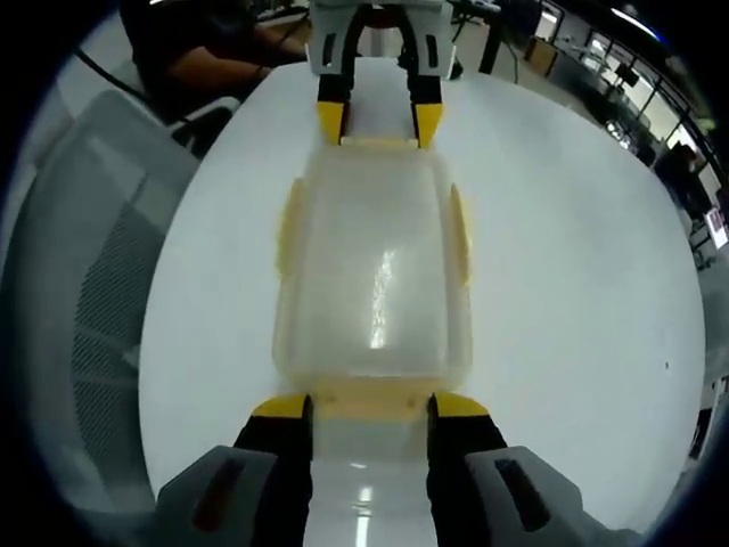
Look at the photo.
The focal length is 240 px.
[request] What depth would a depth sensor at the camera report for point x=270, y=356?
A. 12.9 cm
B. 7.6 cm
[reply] A
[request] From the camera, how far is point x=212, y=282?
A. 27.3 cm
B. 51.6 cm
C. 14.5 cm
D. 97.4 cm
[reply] C
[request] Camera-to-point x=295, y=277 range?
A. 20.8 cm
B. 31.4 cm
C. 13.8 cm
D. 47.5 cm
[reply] C
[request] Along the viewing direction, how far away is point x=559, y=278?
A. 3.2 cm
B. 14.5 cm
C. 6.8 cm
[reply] B
